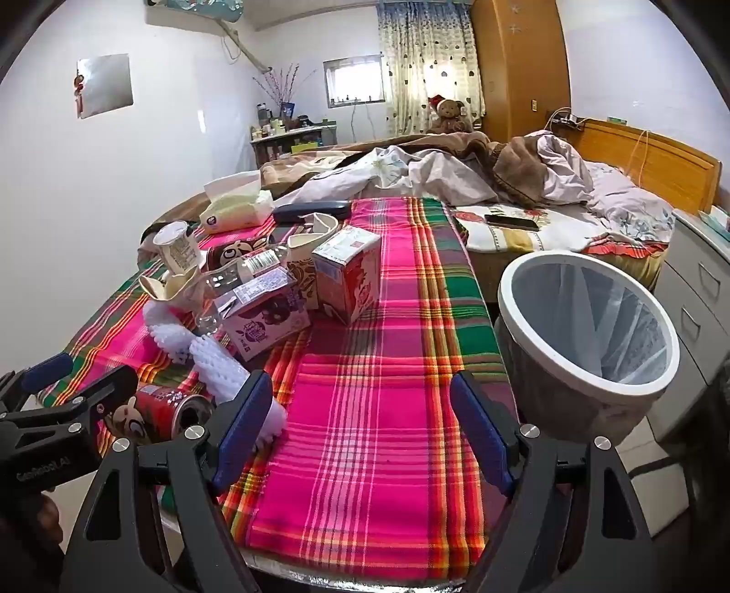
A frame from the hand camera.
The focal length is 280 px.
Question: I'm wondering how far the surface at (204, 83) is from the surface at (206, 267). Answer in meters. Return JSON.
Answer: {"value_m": 2.15}

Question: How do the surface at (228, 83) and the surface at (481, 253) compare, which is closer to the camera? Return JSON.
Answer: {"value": "surface at (481, 253)"}

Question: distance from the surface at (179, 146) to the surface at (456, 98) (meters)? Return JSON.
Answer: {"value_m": 2.32}

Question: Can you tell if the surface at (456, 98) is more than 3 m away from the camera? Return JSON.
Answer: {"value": false}

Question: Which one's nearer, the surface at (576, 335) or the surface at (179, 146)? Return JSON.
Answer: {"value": "surface at (576, 335)"}

